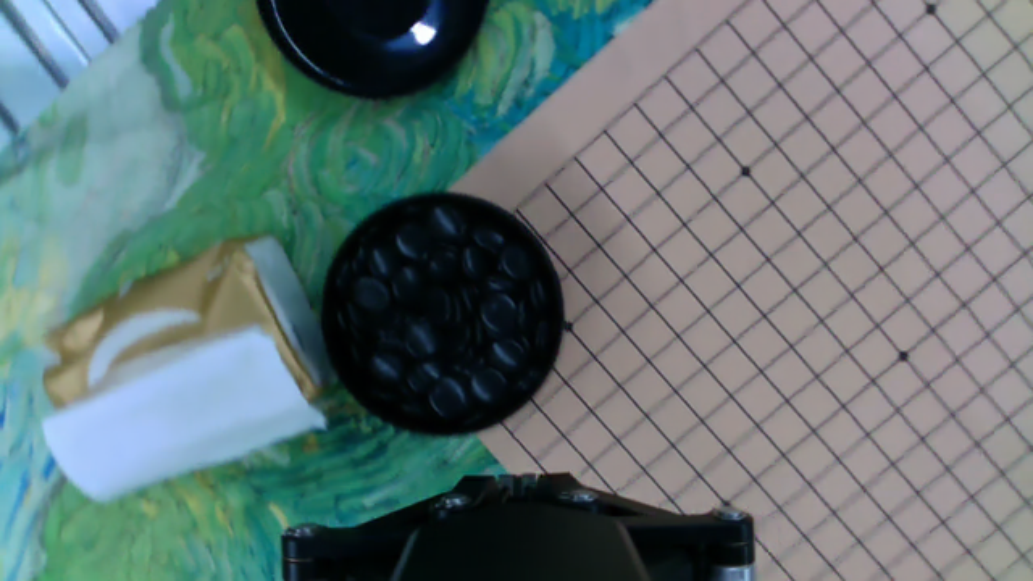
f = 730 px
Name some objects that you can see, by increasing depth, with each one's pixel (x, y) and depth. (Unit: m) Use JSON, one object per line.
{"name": "gold and white packet", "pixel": [217, 357], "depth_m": 0.373}
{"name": "black bowl", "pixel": [443, 313], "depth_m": 0.395}
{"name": "black bowl", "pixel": [375, 49], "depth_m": 0.414}

